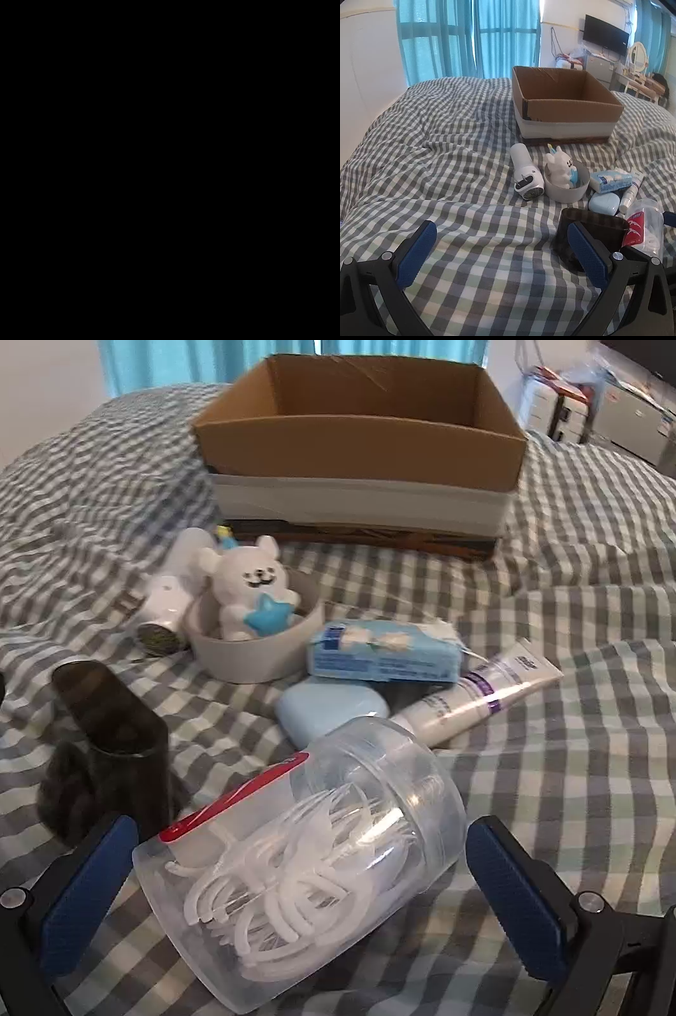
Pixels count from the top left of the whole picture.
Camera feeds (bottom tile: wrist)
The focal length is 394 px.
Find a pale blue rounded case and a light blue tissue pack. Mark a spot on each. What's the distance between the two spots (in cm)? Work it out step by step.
Pale blue rounded case: pixel (330, 708), depth ~ 18.6 cm
Light blue tissue pack: pixel (383, 650), depth ~ 18.2 cm
Gap across the image ~ 3.7 cm
Depth gap = 18.6 - 18.2 = 0.4 cm
Total distance = sqrt(gap across the image**2 + depth gap**2) = sqrt(3.7**2 + 0.4**2) = 3.7 cm
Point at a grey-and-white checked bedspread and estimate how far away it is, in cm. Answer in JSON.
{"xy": [591, 784], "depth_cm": 11.3}
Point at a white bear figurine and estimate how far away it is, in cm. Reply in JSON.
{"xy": [258, 581], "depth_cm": 21.8}
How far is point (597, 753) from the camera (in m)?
0.121
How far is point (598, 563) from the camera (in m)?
0.219
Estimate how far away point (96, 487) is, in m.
0.353
